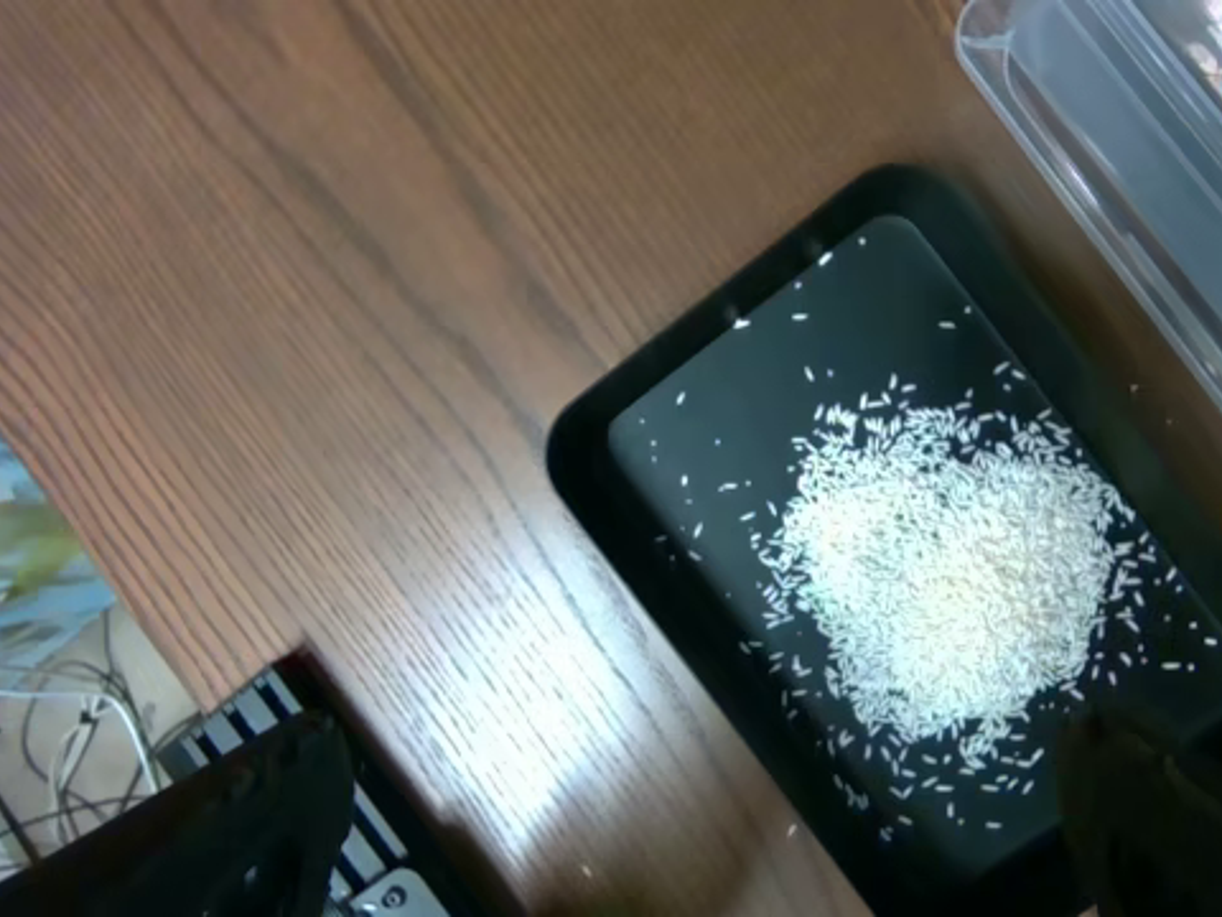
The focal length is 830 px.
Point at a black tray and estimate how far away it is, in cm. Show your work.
Pixel: (884, 294)
Opposite edges: (742, 732), (1138, 433)
Size in pixels = sqrt((1138 - 742)^2 + (732 - 433)^2) = 496 px
True size: about 20.5 cm
Depth = focal length * true size / size in pixels = 830 * 20.5 / 496 = 34.3 cm
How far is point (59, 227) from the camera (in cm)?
39.0
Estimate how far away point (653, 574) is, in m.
0.360
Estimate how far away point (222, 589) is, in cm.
38.9
